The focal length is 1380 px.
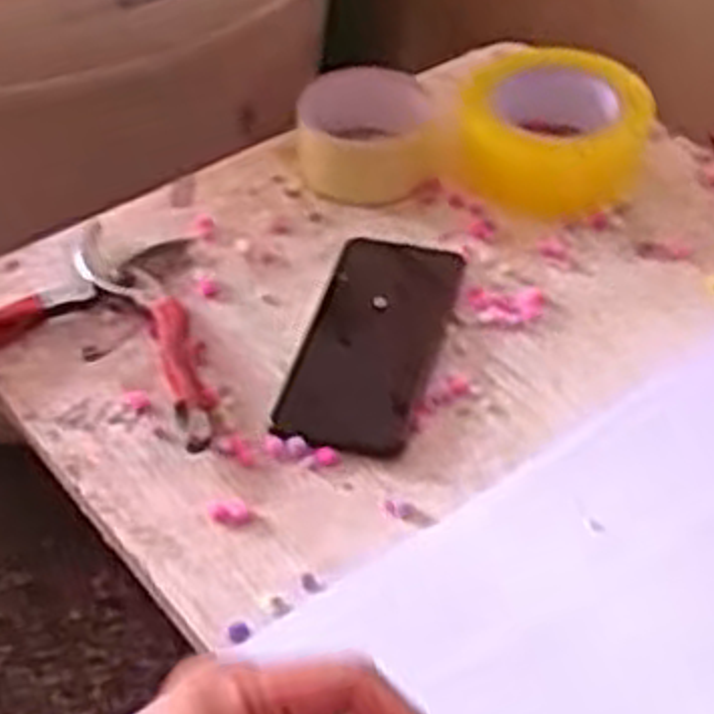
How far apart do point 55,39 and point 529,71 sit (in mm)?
366

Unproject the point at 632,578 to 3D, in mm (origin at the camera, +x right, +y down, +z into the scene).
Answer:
(133, 107, 664)

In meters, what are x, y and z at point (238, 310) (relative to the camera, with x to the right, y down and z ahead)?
(-0.070, -0.027, 0.825)

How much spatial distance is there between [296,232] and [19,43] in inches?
12.19

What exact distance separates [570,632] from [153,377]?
0.283 metres

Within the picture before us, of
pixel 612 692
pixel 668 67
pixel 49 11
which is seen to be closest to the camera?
pixel 612 692

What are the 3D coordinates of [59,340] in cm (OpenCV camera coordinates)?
(-17.1, -0.9, 80.4)

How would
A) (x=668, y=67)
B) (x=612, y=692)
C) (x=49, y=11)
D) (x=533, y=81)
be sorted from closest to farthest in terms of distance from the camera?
(x=612, y=692), (x=533, y=81), (x=49, y=11), (x=668, y=67)

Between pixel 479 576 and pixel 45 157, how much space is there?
2.113 ft

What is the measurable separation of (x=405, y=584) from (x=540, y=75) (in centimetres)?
41.4

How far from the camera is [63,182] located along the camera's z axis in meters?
1.191

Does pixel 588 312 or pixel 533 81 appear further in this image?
pixel 533 81

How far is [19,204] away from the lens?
1.196 metres

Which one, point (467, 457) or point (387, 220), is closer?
point (467, 457)

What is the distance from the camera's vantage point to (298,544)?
69.7cm

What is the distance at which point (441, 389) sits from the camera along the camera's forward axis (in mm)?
770

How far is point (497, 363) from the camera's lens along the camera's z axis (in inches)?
31.01

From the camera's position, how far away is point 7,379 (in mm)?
790

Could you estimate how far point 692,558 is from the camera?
2.202ft

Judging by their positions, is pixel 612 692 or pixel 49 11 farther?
pixel 49 11

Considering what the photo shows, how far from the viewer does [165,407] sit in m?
0.771

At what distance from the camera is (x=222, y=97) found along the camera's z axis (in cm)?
121.0

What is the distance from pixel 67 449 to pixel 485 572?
23.8cm
